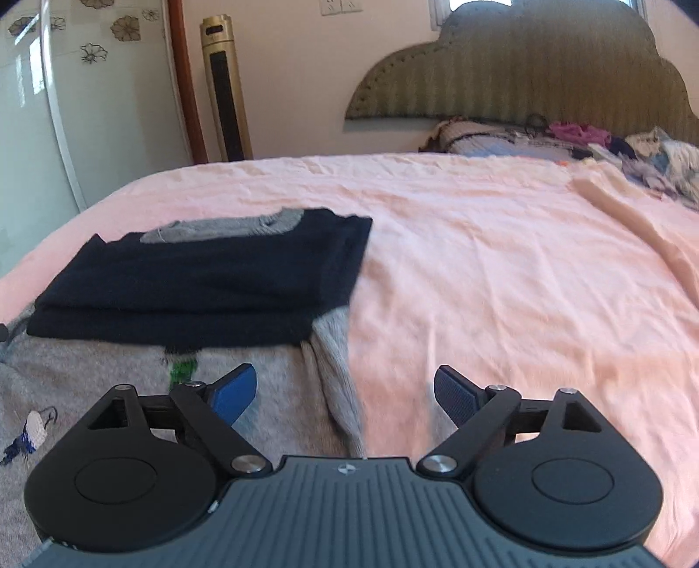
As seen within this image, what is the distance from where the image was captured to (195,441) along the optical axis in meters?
0.067

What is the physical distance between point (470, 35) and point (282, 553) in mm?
1379

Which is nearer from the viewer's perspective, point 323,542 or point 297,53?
point 323,542

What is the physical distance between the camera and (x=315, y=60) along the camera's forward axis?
3.443 ft

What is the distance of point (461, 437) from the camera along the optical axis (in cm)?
6.5

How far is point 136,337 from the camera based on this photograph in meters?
0.205

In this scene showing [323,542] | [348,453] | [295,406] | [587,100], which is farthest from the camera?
[587,100]

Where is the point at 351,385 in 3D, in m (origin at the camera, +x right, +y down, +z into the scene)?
(0.003, 0.048, 0.164)

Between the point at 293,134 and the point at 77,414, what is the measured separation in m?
1.339

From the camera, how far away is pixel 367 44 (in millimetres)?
986

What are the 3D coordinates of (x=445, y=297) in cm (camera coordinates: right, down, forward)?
(6.8, 0.3, 21.3)

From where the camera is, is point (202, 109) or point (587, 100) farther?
point (202, 109)

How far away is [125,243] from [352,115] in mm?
1076

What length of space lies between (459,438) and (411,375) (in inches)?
4.06

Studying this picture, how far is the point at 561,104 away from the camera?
92.3cm

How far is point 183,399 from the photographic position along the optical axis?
0.080 metres

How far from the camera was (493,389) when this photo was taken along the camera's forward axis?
0.093 metres

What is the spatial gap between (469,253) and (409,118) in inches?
43.90

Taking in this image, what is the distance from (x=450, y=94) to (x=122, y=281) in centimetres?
123.4

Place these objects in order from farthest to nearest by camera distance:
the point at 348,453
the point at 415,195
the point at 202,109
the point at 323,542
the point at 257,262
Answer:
the point at 202,109 > the point at 415,195 > the point at 257,262 > the point at 348,453 > the point at 323,542

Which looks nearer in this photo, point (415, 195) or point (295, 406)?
point (295, 406)

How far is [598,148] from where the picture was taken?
2.366 ft

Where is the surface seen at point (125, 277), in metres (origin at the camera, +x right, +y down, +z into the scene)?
(-0.207, -0.014, 0.257)
